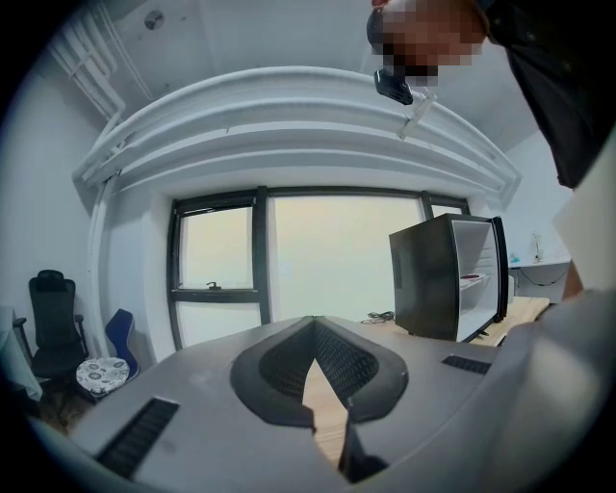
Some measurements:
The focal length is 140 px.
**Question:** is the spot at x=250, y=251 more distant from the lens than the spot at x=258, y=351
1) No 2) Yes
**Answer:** 2) Yes

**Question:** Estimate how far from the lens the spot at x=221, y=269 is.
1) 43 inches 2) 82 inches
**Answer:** 1) 43 inches

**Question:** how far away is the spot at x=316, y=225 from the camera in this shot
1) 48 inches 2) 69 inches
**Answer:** 1) 48 inches

